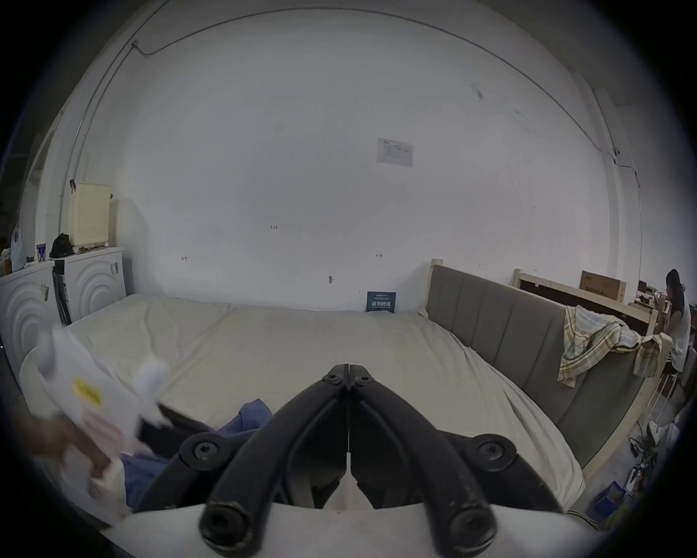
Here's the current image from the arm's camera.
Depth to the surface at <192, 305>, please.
approximately 0.963 m

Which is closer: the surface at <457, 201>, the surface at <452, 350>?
the surface at <452, 350>

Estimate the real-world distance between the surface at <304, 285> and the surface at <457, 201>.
approximately 1.104 m

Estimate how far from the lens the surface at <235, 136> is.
approximately 0.953 m

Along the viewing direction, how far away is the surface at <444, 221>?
approximately 1.180 m

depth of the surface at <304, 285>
approximately 1.175 m

